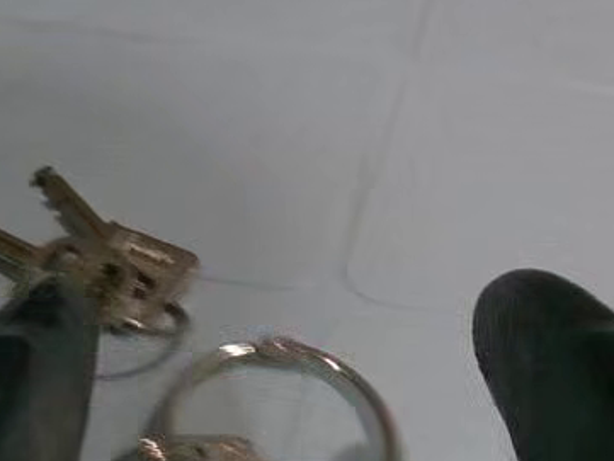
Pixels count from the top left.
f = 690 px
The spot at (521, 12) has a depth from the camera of 26.5 centimeters.
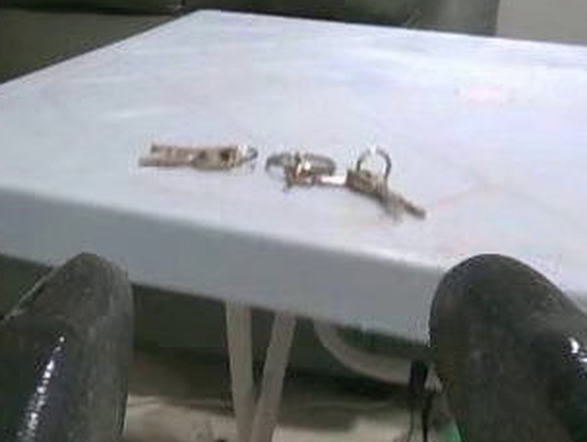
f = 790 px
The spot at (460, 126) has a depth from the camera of 60.2 centimeters.
